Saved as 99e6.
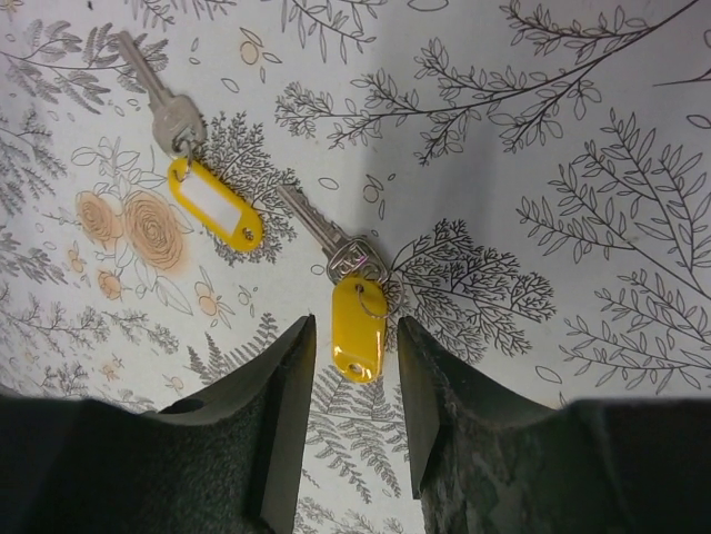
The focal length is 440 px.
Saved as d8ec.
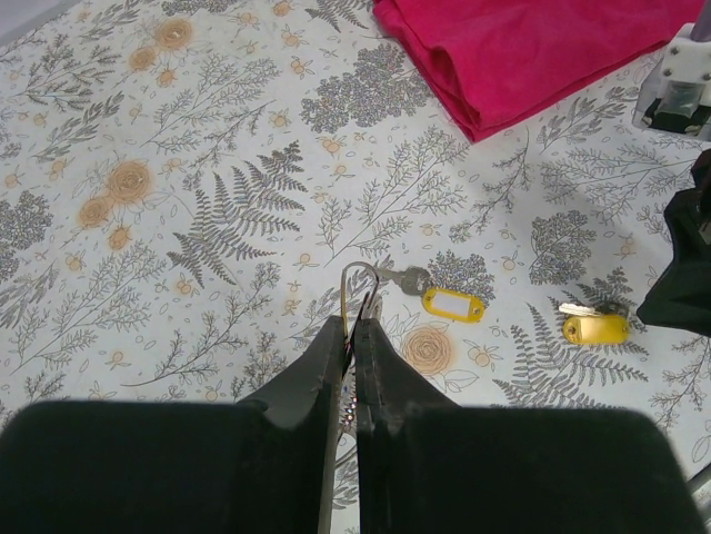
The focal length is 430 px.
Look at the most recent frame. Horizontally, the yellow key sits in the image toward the right.
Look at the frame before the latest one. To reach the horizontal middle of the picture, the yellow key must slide right.
